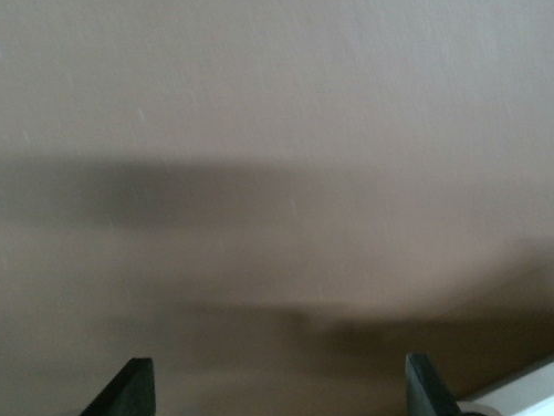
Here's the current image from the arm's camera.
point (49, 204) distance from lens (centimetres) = 20.6
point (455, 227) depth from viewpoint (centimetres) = 20.1
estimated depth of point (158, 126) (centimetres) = 19.6
